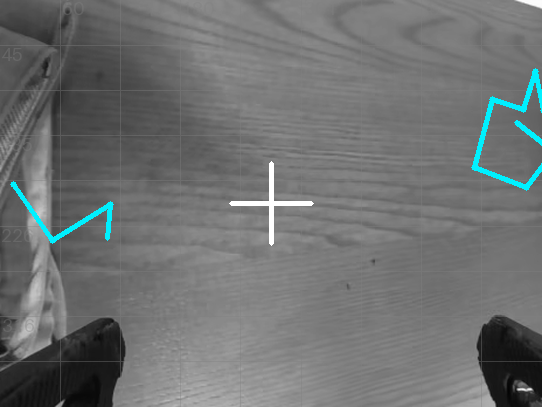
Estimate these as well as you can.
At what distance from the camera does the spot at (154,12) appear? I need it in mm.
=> Depth: 333 mm.
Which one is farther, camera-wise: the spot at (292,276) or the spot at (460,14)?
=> the spot at (460,14)
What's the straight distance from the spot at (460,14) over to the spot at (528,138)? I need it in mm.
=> The distance is about 195 mm.
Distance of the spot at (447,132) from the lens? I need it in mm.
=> Close to 437 mm.
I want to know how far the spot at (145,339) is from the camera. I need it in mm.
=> About 275 mm.
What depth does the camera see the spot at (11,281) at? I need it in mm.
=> The camera is 224 mm from the spot at (11,281).
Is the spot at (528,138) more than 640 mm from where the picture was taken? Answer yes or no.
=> No
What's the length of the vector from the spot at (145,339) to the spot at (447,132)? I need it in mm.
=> ~385 mm
